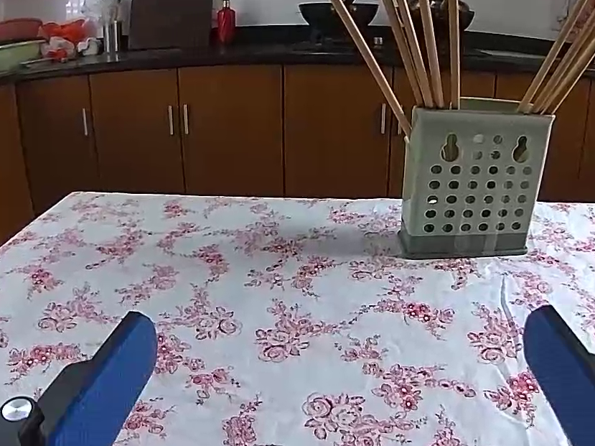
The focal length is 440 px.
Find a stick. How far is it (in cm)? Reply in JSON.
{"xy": [356, 38], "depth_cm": 32.7}
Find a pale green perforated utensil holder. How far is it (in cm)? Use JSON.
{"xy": [476, 161], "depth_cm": 37.9}
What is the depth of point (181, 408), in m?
0.223
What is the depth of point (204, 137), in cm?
153.9
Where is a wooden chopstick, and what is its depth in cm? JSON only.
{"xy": [436, 74], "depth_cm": 33.8}
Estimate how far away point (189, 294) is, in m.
0.338
